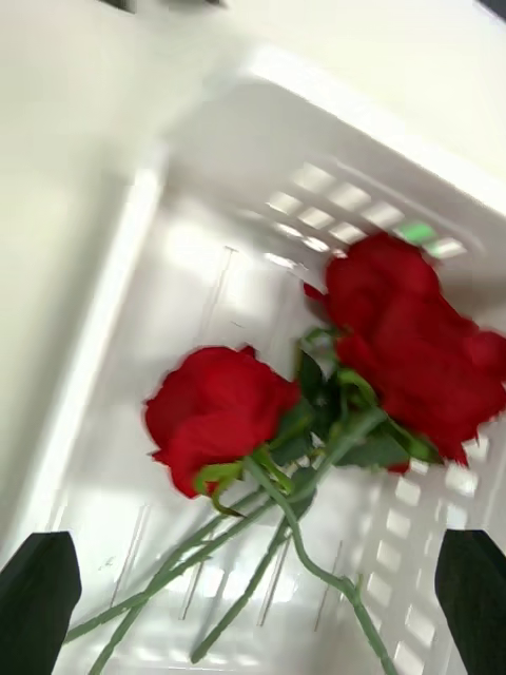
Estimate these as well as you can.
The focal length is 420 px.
1. what depth is pixel (213, 576) at
Say it as you would aloud.
twenty-eight centimetres
2. Of pixel (286, 285) and pixel (486, 400), is the latter farther from the camera? Reply YES or NO.
NO
3. depth of pixel (150, 498)
Say it as you would aloud.
twenty-seven centimetres
4. What's the distance to pixel (99, 386) from the camera position? Say it as you would aloud.
twenty-five centimetres
5. Depth to pixel (380, 427), please. Say it as you would aloud.
twenty-three centimetres
6. Estimate depth: pixel (377, 421). Say it as you would aloud.
twenty-two centimetres
7. distance pixel (150, 498) and pixel (380, 427)
Say it as you would aloud.
fifteen centimetres
